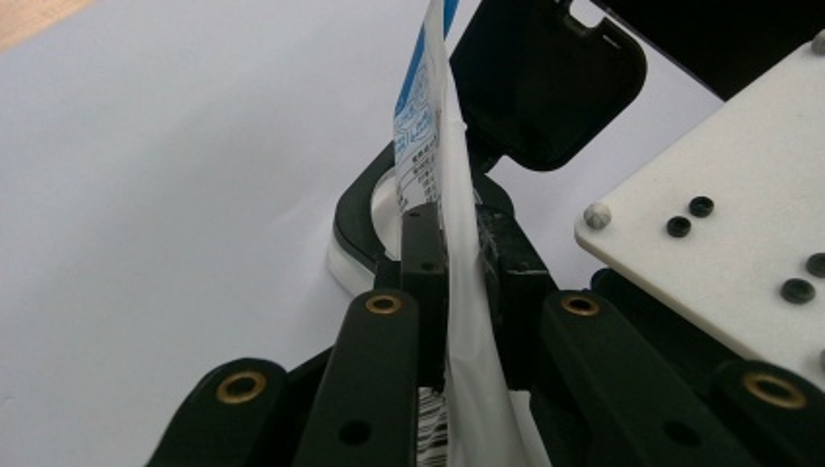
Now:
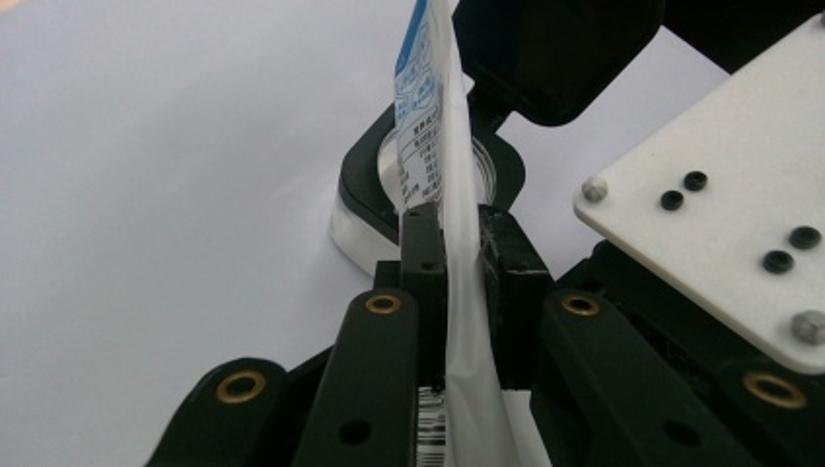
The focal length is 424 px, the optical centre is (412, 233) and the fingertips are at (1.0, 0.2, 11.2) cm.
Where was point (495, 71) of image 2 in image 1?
[487, 114]
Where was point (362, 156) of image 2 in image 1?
[357, 199]
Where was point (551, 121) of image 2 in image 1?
[542, 166]
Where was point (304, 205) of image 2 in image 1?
[302, 234]
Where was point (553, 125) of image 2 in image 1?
[542, 170]
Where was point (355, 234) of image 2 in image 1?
[348, 270]
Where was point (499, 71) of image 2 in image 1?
[491, 115]
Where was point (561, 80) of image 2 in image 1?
[551, 128]
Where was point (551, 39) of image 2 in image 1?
[541, 91]
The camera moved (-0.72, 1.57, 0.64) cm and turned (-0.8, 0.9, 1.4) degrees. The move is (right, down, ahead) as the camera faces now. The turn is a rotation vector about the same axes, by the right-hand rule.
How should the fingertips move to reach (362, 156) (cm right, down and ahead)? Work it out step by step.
Same point in image 1: (357, 199)
Lens distortion: small
Corrected for the turn = (357, 199) rotated by (0.8, -0.9, -1.4) degrees = (349, 194)
Disparity in y = 194 − 156 = 38 px
Pixels from centre = 194 − 233 = -39 px
Depth = (focal length × move down − pixels from centre × move ahead) / disparity = (424 × 1.57 − (-39) × 0.64) / 38 = (665.68 − (-24.96)) / 38 = 690.64 / 38 = 18.2 cm
Right of the camera = (x − centre x) × depth / focal length = (362 − 412) × 18.2 / 424 = -2.1 cm
Down from the camera = (y − centre y) × depth / focal length = (156 − 233) × 18.2 / 424 = -3.3 cm
Offset = (right, down, depth) − fingertips = (-2.1, -3.3, 18.2) − (1.0, 0.2, 11.2) = (-3.1, -3.5, 7.0) cm
Would the fingertips close on that exact spot? no
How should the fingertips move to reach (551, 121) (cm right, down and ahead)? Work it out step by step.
Same point in image 1: (542, 166)
Lens distortion: small
Corrected for the turn = (542, 166) rotated by (0.8, -0.9, -1.4) degrees = (533, 157)
Disparity in y = 157 − 121 = 36 px
Pixels from centre = 157 − 233 = -76 px
Depth = (focal length × move down − pixels from centre × move ahead) / disparity = (424 × 1.57 − (-76) × 0.64) / 36 = (665.68 − (-48.64)) / 36 = 714.32 / 36 = 19.8 cm
Right of the camera = (x − centre x) × depth / focal length = (551 − 412) × 19.8 / 424 = 6.5 cm
Down from the camera = (y − centre y) × depth / focal length = (121 − 233) × 19.8 / 424 = -5.2 cm
Offset = (right, down, depth) − fingertips = (6.5, -5.2, 19.8) − (1.0, 0.2, 11.2) = (5.5, -5.4, 8.6) cm
Would the fingertips close on that exact spot? no
